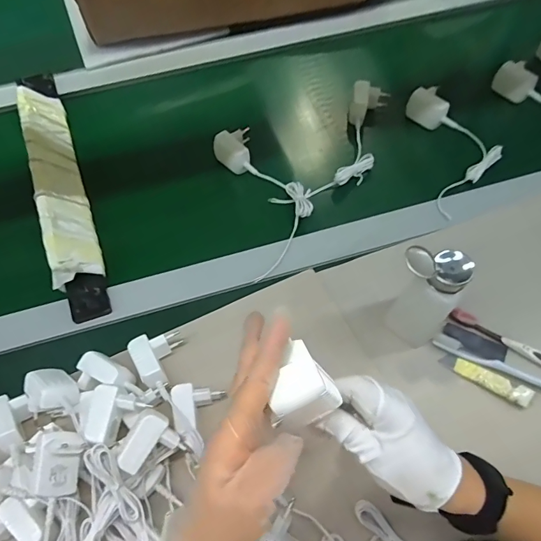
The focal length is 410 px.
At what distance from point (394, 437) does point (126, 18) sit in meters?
0.794

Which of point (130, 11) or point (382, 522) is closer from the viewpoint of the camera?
point (382, 522)

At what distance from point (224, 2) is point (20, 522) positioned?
81.2 cm

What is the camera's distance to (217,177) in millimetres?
674

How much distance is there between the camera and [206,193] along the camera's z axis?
680 mm

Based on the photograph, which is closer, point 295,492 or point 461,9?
point 295,492

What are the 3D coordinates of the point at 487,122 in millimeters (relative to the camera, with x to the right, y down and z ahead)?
(528, -349, 1095)

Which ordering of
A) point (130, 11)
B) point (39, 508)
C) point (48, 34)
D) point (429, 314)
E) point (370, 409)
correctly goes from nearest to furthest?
point (370, 409)
point (39, 508)
point (429, 314)
point (130, 11)
point (48, 34)

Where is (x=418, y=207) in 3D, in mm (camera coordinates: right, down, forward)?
(209, -84, 614)

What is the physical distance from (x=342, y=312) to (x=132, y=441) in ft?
0.948

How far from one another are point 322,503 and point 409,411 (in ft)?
0.622

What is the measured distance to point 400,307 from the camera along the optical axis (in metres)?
0.514

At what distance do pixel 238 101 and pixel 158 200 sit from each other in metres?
0.240

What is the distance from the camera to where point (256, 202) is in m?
0.674

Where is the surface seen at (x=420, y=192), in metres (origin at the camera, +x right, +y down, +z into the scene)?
(0.217, -0.107, 0.634)

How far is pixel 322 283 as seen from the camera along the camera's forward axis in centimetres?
52.7

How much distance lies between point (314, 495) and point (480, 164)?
522 millimetres

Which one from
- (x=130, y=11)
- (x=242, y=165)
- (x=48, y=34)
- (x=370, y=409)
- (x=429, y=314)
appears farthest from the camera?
(x=48, y=34)

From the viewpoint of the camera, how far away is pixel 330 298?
52.0 cm

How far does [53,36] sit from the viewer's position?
0.895m

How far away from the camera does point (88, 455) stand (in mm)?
352

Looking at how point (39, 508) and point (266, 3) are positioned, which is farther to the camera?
point (266, 3)

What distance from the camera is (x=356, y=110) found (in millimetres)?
695
